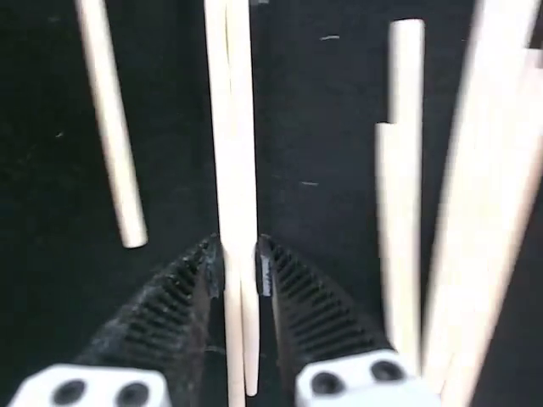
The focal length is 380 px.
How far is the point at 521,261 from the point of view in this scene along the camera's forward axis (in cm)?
15.6

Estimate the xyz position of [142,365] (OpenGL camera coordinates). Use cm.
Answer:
(-2.6, -3.5, -8.1)

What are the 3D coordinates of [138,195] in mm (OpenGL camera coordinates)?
(-44, 1, -132)

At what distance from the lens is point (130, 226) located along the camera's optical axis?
0.133m

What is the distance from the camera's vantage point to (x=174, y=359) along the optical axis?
0.083 metres

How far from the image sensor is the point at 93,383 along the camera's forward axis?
0.073m

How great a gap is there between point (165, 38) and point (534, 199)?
14.9 cm

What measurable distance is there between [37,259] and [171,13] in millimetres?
94

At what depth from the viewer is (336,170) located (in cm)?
13.9

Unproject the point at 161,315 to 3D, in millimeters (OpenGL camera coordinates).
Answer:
(-26, -29, -95)

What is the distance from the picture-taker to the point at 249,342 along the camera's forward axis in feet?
0.461

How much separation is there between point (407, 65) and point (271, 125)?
0.051 meters

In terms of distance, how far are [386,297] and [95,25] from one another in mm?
139

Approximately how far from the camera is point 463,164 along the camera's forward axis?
0.144m

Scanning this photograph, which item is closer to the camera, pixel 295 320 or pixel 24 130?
pixel 295 320

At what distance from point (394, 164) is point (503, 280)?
68mm

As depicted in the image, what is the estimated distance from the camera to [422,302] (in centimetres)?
15.4

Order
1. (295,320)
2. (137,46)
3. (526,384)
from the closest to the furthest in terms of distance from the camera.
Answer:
(295,320)
(137,46)
(526,384)

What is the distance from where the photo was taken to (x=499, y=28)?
134 millimetres

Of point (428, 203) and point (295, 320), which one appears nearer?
point (295, 320)

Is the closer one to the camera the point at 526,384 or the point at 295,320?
the point at 295,320

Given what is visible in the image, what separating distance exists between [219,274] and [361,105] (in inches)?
2.97

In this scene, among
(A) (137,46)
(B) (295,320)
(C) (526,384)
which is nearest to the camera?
(B) (295,320)
